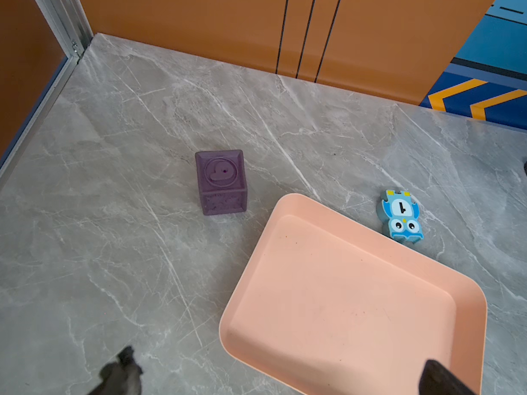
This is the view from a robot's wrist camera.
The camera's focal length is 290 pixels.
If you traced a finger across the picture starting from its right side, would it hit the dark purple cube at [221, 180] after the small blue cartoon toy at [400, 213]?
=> yes
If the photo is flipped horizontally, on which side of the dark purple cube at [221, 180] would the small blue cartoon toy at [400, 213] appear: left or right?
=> left
